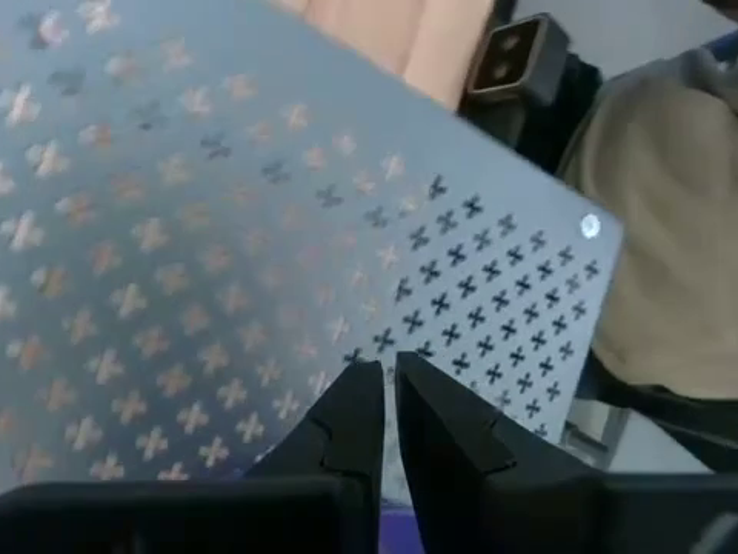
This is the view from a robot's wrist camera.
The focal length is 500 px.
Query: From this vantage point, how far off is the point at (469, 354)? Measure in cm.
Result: 18.6 centimeters
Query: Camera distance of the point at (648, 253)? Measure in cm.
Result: 36.4 centimeters
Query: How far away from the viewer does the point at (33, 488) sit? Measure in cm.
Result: 3.4 centimeters
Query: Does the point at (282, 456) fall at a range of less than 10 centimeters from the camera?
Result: yep
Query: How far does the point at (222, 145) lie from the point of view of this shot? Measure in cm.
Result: 13.0 centimeters
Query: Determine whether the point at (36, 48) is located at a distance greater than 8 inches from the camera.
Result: nope
